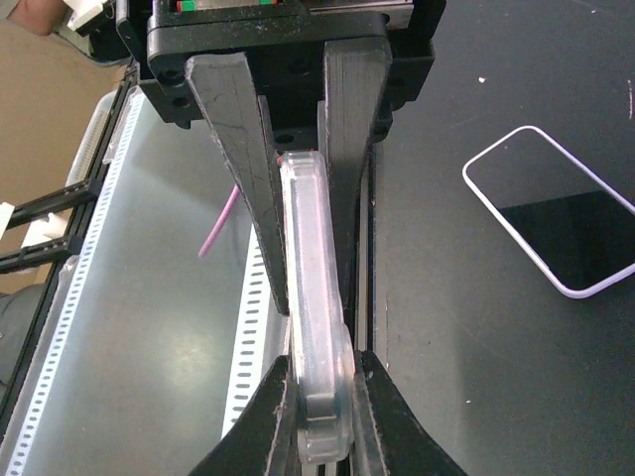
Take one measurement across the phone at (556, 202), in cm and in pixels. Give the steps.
True size ~ 15.7 cm
Opposite edges: (501, 139), (622, 278)
Size in the image = sqrt((622 - 501)**2 + (278 - 139)**2) = 184 px
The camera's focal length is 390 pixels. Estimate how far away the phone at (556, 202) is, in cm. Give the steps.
Distance = focal length * true size / size in the image = 390 * 15.7 / 184 = 33.3 cm
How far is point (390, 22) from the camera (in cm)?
12.5
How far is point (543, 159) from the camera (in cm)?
33.5
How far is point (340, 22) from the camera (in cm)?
11.2
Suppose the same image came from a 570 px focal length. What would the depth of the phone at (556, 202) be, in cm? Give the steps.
Distance = focal length * true size / size in the image = 570 * 15.7 / 184 = 48.6 cm
